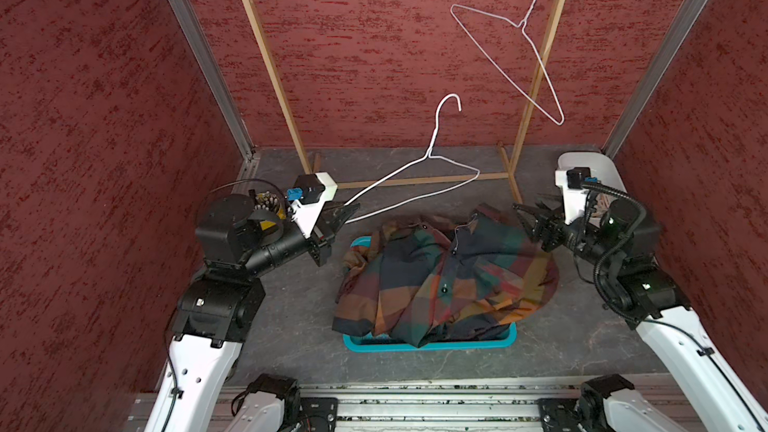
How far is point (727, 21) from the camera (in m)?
0.814
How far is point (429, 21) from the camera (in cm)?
92.1
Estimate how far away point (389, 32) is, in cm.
95.0
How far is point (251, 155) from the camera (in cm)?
124.2
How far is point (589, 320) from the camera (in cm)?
89.1
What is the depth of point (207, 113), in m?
1.038
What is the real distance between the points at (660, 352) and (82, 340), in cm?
90.3
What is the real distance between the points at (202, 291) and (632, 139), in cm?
121.2
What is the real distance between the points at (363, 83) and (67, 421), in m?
0.907
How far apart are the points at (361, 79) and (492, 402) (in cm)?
84.9
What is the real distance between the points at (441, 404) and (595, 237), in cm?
47.2
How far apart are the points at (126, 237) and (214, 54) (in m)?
0.522
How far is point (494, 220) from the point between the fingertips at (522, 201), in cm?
9.2
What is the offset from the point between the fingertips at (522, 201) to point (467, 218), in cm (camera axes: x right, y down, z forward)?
-9.2, 4.1, 9.7
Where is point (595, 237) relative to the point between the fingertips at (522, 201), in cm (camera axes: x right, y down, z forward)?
8.2, 5.3, -11.6
